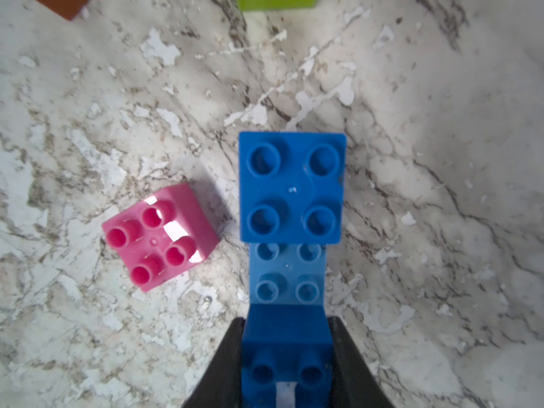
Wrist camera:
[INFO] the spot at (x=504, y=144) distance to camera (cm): 10.0
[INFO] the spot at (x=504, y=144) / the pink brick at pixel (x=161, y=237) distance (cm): 15.5
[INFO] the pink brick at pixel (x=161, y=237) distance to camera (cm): 9.4
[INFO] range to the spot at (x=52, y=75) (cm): 10.4
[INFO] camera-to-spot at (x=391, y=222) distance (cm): 10.8
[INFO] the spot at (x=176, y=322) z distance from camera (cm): 12.2
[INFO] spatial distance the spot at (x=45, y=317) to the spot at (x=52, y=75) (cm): 11.2
